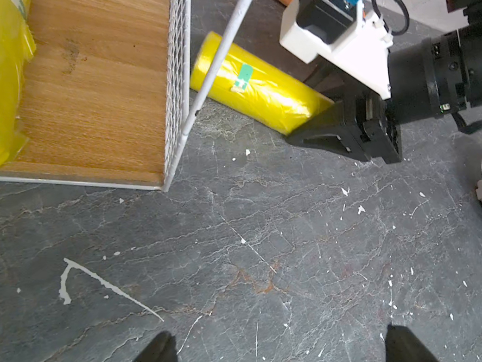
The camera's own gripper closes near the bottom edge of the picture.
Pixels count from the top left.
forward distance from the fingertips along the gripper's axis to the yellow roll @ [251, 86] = 8.5 inches.
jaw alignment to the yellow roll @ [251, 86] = 1.1 inches left, 1.1 inches up.
